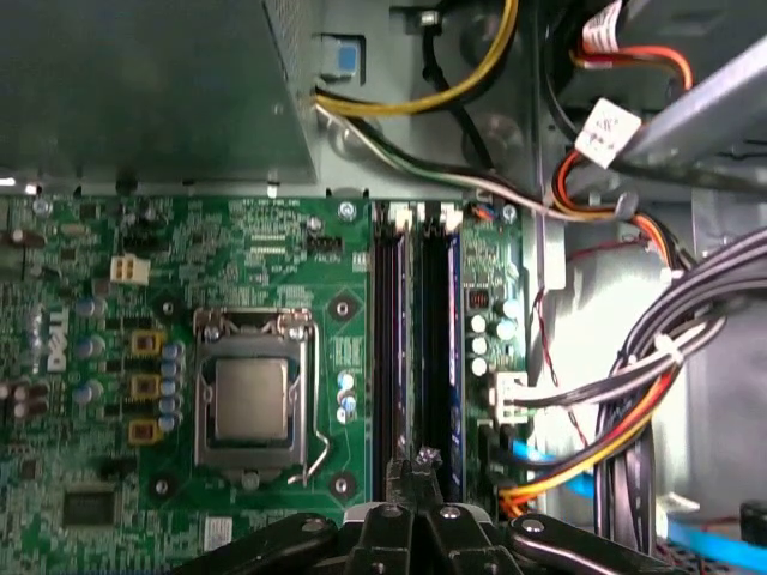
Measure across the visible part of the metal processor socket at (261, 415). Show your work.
Real size ≈ 7.2 cm
Edge pixels: (260, 308), (262, 480)
Apparent size = √((262 - 260)² + (480 - 308)²) = 172 px
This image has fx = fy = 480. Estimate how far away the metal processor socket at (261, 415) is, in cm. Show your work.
Depth = focal length × real size / apparent size = 480 × 7.2 / 172 = 20.1 cm
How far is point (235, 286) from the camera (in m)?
0.207
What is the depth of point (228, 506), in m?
0.199
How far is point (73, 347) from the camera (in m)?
0.202
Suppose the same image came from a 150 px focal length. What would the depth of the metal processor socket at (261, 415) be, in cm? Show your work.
Depth = focal length × real size / apparent size = 150 × 7.2 / 172 = 6.3 cm
